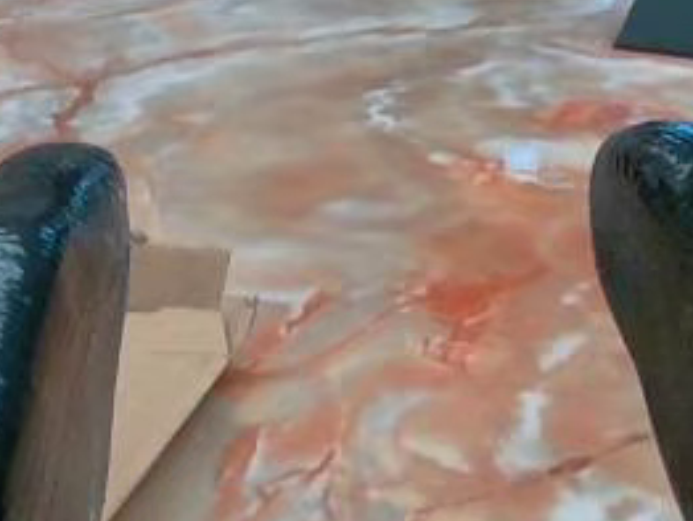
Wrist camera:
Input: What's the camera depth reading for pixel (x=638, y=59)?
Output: Estimated at 57.1 centimetres.
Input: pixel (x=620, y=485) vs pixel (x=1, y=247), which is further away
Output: Pixel (x=620, y=485) is the farther one.
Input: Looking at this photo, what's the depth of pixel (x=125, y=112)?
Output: The camera is 56.7 centimetres from pixel (x=125, y=112).
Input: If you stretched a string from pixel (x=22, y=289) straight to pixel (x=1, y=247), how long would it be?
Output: About 0.5 centimetres, straight-line.
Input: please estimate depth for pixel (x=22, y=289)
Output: It's about 6.5 centimetres away.
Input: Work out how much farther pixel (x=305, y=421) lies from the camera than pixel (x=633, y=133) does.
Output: Looks like 20.4 centimetres.
